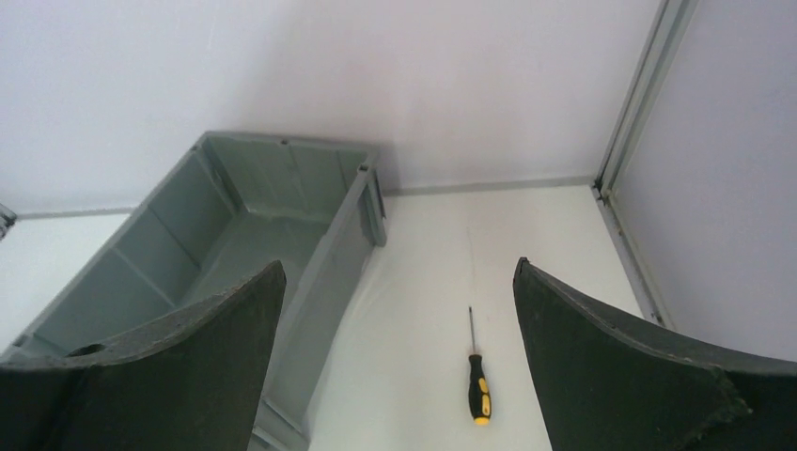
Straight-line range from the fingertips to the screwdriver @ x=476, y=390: 0.392 meters.
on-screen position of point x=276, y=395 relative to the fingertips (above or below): Below.
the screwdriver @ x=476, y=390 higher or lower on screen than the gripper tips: Lower.
